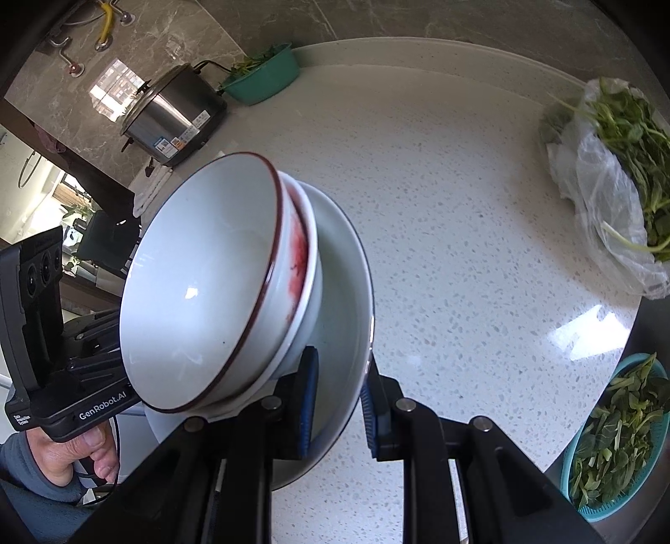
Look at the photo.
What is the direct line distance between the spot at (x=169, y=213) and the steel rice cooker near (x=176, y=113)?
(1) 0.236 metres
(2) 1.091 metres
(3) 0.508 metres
(3)
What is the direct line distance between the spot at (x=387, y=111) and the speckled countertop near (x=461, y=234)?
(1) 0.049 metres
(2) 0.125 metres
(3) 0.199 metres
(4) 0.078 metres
(3)
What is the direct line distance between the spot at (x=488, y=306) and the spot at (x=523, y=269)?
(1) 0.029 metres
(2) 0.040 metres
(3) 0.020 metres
(2)
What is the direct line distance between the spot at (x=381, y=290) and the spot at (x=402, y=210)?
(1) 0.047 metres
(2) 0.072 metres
(2)
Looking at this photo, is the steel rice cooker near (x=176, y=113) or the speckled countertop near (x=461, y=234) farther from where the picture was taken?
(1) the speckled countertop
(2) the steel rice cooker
(2)
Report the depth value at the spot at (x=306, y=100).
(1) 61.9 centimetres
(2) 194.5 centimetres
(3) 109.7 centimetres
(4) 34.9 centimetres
(4)
